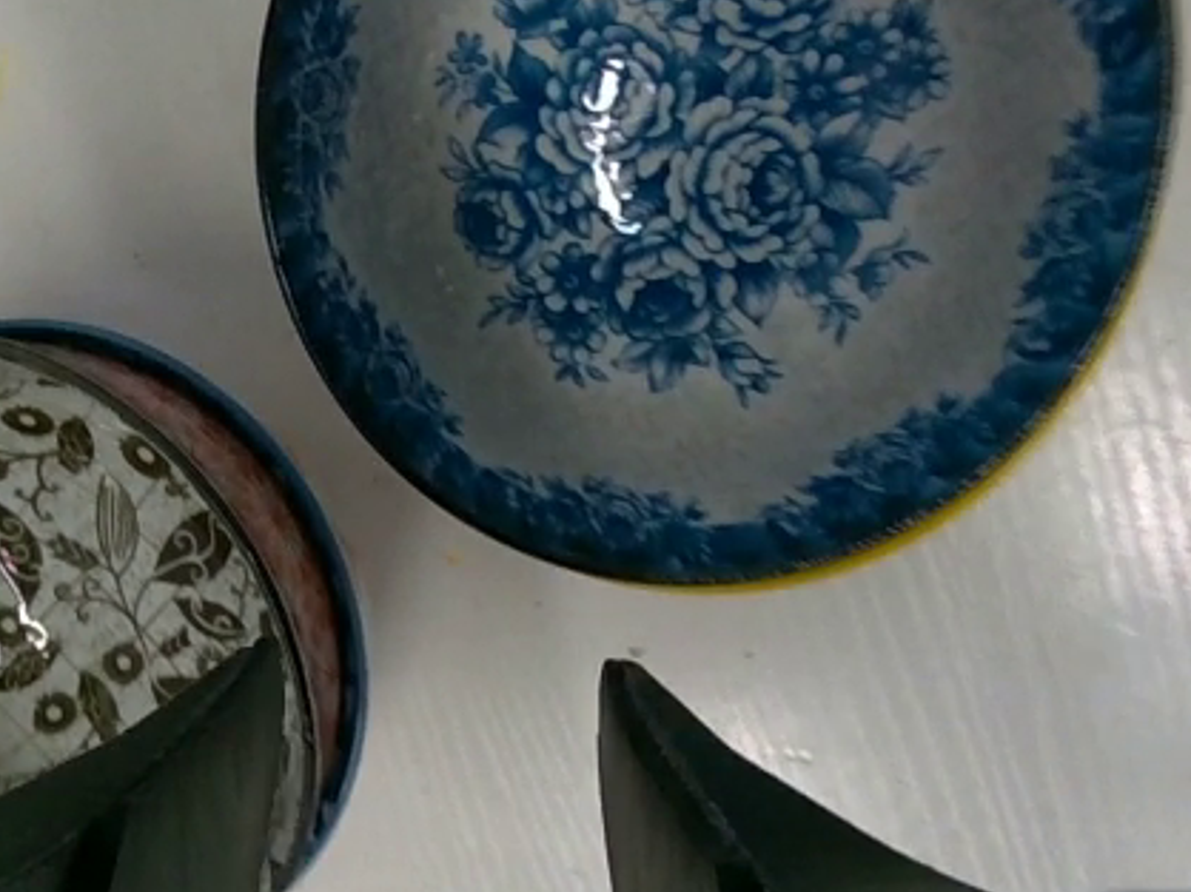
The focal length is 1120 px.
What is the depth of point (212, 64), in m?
0.228
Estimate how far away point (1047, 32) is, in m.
0.152
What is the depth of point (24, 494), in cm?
22.1
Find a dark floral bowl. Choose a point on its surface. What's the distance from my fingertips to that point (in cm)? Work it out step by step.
Where the fingertips would meet: at (439, 684), depth ≈ 14.9 cm
Dark floral bowl: at (710, 203), depth ≈ 19.2 cm
Forward = object depth − fingertip depth = 19.2 − 14.9 = 4.3 cm
Right of the fingertips ≈ 4.5 cm
Down from the fingertips ≈ -7.8 cm
Distance = √(forward² + right² + down²) = √(4.3² + 4.5² + (-7.8)²) = 10.0 cm
